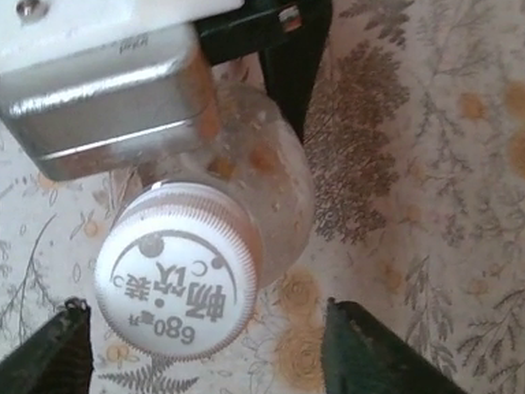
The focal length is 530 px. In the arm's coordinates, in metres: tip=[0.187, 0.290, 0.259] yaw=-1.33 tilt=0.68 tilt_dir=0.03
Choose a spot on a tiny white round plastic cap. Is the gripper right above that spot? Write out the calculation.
Tiny white round plastic cap: pixel (175, 281)
Spot straight below the gripper: (208, 329)
Error right in the image ≈ -0.007 m
Error up in the image ≈ 0.009 m
Image right, in the arm's axes = (cos(yaw), sin(yaw)) = (cos(-1.33), sin(-1.33)) = (0.238, -0.971)
Image up, in the arm's axes = (-sin(yaw), cos(yaw)) = (0.971, 0.238)
Move = error right · image right + error up · image up = -0.007 · (0.238, -0.971) + 0.009 · (0.971, 0.238) = (0.007, 0.009) m
New position = tip + move = (0.187, 0.290) + (0.007, 0.009) = (0.194, 0.299) m
Length of the move = √(0.007² + 0.009²) = 0.011 m
Lined up (within 0.02 m)? 0.011 < 0.02, so yes
